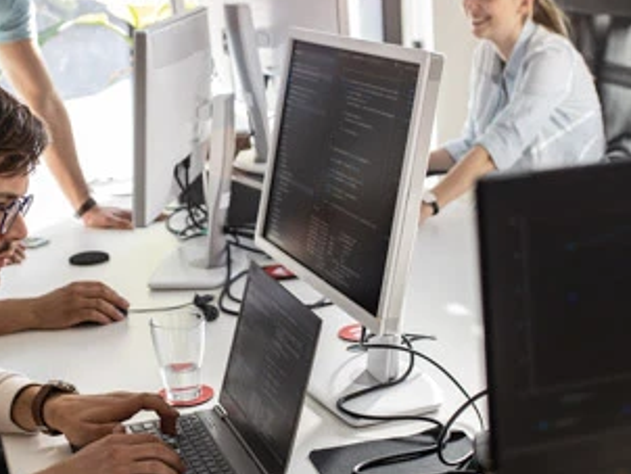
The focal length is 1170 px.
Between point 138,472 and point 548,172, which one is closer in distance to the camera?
point 548,172

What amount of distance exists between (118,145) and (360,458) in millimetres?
3029

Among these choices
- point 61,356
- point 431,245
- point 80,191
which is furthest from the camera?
point 80,191

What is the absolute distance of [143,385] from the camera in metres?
1.76

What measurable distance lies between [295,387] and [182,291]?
875 mm

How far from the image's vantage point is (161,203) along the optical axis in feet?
7.63

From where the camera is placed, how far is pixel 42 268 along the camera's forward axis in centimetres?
251

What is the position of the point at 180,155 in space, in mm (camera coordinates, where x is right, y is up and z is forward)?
(-279, 169, 2407)

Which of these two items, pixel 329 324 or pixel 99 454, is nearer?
pixel 99 454

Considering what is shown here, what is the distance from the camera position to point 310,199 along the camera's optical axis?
173cm

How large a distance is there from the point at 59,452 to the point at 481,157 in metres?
1.59

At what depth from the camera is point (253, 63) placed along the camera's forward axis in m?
2.48

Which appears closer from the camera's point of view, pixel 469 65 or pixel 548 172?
pixel 548 172

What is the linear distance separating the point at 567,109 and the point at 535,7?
0.31 m

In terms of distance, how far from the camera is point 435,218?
269 cm

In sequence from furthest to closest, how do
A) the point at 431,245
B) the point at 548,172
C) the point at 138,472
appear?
the point at 431,245, the point at 138,472, the point at 548,172

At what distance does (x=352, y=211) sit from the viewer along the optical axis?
5.26 feet

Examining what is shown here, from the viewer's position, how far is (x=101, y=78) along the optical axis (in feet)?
14.0

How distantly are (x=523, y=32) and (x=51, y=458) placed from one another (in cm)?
192

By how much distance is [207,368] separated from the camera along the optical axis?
5.94 ft

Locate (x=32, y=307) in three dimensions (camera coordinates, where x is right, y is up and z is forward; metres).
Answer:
(-0.50, -0.13, 2.05)

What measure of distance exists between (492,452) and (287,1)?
2.04m

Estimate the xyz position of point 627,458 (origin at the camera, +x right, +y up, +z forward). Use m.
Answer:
(0.21, -0.15, 0.81)
